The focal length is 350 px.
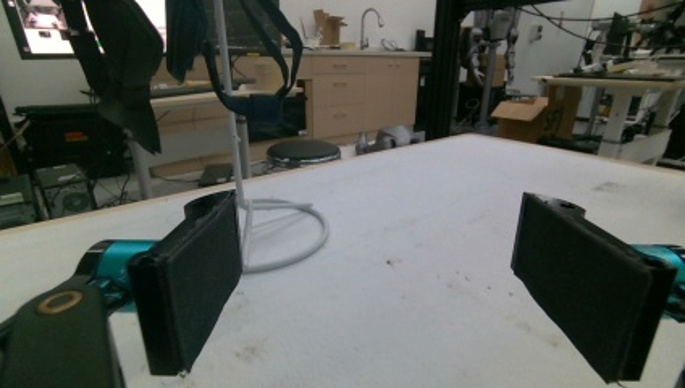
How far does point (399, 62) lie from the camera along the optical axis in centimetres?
337.3

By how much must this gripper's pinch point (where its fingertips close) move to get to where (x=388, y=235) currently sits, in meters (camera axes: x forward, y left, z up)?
(0.207, -0.032, -0.030)

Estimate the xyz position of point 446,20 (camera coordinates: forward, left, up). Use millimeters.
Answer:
(1366, -407, 680)

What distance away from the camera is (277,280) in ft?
0.83

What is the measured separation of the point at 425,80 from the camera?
12.129 feet

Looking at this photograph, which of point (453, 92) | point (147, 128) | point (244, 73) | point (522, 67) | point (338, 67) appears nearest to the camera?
point (147, 128)

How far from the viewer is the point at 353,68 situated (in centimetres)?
307.3

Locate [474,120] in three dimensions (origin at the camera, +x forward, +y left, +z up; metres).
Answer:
(3.795, -1.424, 0.797)

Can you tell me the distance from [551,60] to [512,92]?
0.65 m

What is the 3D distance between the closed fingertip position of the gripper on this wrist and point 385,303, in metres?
0.14

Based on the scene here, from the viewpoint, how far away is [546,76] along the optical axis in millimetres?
1897

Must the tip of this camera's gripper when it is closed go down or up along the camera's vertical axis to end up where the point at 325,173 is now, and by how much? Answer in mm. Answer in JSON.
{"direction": "up", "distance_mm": 35}

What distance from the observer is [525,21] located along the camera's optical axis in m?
3.88

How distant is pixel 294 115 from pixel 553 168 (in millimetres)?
2651

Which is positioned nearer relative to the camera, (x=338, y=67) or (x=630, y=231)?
(x=630, y=231)

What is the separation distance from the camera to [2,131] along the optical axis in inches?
80.90

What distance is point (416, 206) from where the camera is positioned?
0.39 m

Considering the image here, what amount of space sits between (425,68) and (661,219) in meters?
3.59

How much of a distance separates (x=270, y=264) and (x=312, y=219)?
91mm

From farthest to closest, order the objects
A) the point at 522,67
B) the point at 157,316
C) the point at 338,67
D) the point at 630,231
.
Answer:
1. the point at 522,67
2. the point at 338,67
3. the point at 630,231
4. the point at 157,316

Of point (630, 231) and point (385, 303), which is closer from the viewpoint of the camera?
point (385, 303)

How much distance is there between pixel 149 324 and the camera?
6.3 centimetres

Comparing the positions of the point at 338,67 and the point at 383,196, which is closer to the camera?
the point at 383,196

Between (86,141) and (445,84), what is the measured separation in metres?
2.25

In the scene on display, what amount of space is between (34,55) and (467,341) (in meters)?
1.64

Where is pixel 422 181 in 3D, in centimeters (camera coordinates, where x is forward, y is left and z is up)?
(45.6, -10.3, 1.6)

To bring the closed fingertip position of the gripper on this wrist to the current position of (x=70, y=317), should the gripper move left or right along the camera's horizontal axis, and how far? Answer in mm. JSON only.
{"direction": "left", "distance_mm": 53}
